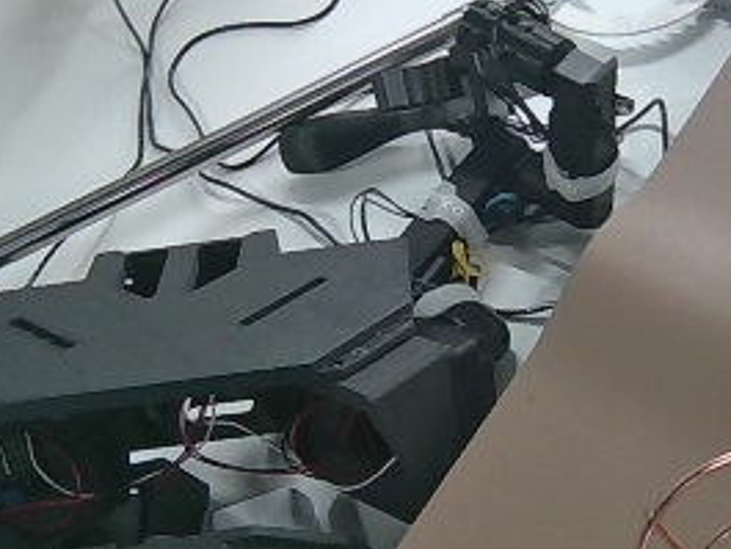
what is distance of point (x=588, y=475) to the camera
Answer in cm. From the lens, point (x=588, y=475) is about 53.6 centimeters away.
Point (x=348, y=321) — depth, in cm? Point (x=348, y=321) sits 59.3 centimeters from the camera.
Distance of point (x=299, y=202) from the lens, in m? From where the picture was taken, point (x=299, y=202) is about 0.812 meters away.
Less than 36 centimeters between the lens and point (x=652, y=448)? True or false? false
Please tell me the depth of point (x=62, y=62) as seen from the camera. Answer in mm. The depth of point (x=62, y=62) is 971 millimeters.
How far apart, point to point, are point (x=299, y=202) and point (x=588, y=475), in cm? Taking depth into account, point (x=299, y=202) and point (x=588, y=475) are 33.4 centimeters apart.
